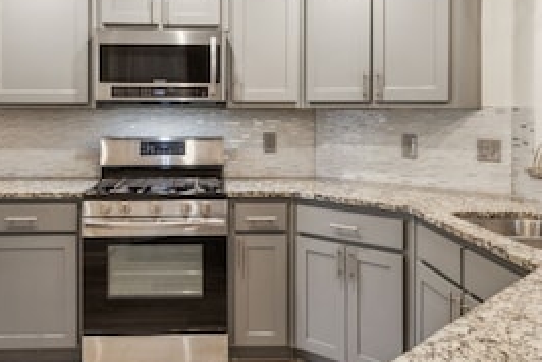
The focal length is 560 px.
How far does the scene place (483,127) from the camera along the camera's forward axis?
10.5ft

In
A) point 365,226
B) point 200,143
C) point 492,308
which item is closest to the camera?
point 492,308

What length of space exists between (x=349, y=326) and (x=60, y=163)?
2031 mm

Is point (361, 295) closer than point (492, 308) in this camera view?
No

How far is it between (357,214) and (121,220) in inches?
49.1

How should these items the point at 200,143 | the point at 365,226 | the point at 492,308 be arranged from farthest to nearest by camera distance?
1. the point at 200,143
2. the point at 365,226
3. the point at 492,308

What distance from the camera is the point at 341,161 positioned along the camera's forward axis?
12.1 ft

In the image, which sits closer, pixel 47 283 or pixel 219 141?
pixel 47 283

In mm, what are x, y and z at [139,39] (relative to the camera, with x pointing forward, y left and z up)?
(3195, 791, 850)

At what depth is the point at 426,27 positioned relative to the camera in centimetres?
301

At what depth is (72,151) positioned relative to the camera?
356cm

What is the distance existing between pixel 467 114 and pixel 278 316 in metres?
1.54

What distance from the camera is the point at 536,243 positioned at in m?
2.36

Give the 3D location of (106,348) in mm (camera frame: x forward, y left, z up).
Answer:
(3021, 883, -874)

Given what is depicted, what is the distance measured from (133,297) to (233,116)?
51.9 inches

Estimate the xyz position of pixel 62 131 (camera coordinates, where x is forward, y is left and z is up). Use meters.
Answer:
(3.53, 1.38, 0.33)

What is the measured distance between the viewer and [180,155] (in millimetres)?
3543

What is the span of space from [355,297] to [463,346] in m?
2.02

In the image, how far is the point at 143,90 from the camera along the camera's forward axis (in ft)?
10.6

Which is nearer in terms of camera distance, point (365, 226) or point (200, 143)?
point (365, 226)

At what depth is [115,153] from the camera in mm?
3471

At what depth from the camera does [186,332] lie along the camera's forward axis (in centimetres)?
308

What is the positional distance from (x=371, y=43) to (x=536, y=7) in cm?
83
